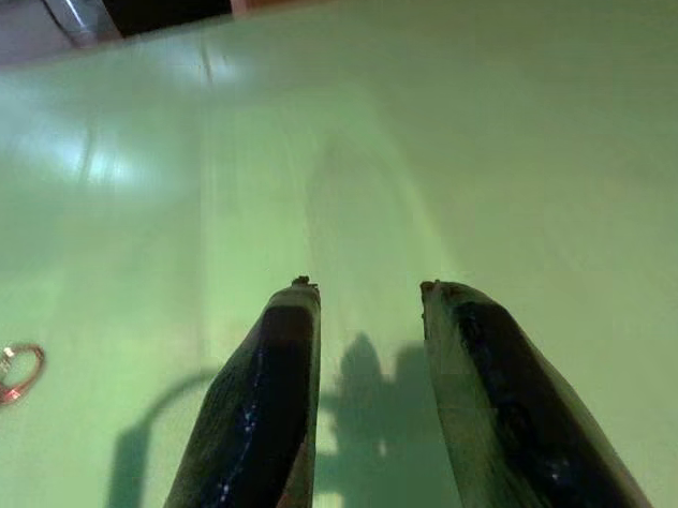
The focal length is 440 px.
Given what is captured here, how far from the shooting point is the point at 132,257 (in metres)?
0.216

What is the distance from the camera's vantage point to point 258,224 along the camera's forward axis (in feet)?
0.716

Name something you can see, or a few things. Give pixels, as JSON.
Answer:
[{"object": "ring", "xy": [16, 372]}]

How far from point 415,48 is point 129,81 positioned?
0.709ft

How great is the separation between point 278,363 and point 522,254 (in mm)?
155

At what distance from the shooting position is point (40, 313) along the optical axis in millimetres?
203

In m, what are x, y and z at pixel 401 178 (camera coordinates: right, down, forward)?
(0.034, -0.040, 0.225)

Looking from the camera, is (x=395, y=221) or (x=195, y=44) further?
(x=195, y=44)

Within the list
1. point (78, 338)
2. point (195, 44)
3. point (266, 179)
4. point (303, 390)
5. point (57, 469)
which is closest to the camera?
point (303, 390)

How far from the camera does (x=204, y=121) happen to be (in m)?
0.276

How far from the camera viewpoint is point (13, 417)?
0.174m

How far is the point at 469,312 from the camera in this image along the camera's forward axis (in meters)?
0.077

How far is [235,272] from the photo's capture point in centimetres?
20.2

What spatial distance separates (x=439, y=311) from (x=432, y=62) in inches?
9.60

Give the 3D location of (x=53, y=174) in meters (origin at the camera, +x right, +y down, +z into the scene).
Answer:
(-0.181, -0.051, 0.266)

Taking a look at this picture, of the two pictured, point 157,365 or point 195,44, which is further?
point 195,44

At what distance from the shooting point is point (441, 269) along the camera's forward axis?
0.625ft
